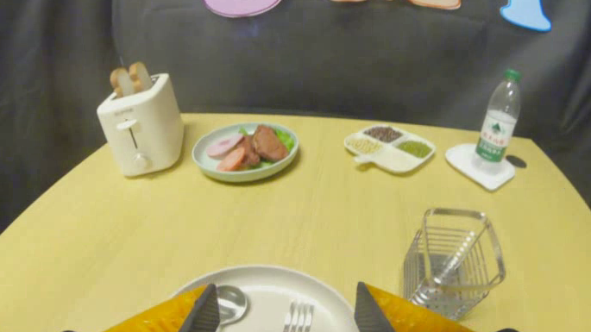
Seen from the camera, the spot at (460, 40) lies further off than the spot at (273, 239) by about 18 centimetres.
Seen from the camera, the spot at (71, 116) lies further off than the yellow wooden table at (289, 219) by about 32 centimetres.
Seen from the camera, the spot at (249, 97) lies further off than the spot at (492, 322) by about 57 centimetres.
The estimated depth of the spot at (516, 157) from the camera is 49 centimetres.
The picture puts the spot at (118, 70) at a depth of 47 centimetres.
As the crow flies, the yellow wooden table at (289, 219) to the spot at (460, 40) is 63 centimetres.
